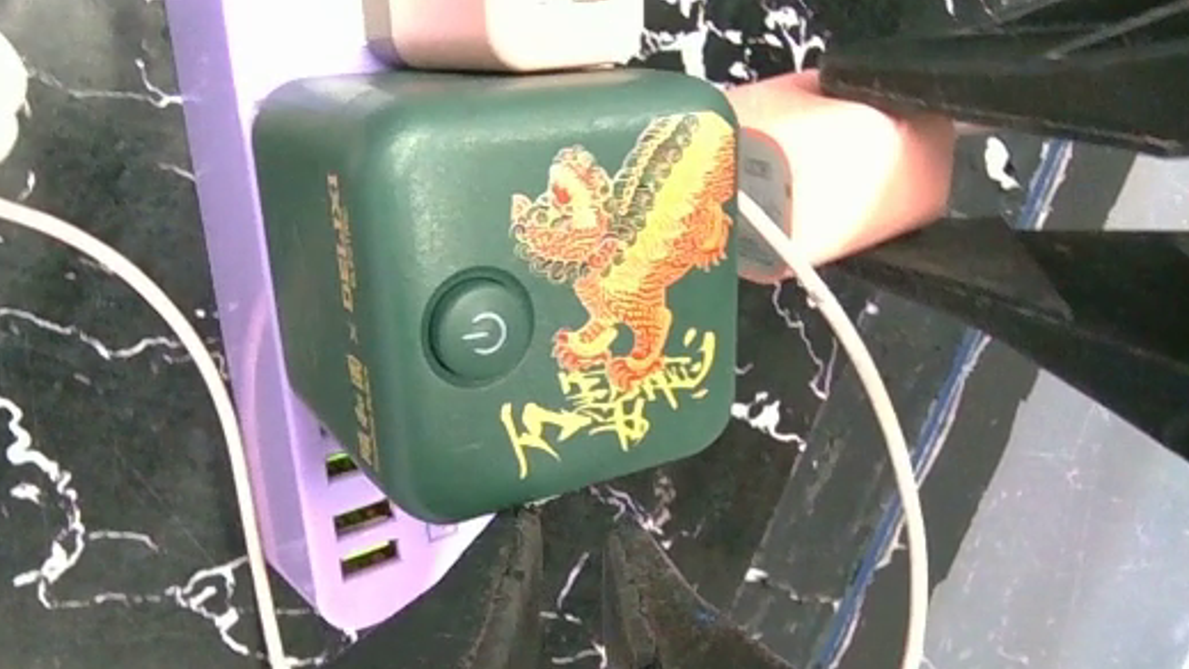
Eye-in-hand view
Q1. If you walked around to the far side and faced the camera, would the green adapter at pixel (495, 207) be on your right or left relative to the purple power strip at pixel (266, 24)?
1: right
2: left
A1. 2

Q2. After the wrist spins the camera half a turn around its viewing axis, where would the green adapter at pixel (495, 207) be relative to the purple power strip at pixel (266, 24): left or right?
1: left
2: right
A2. 1

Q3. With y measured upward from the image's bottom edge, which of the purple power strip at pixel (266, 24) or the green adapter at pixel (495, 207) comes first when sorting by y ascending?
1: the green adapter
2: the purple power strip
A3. 1

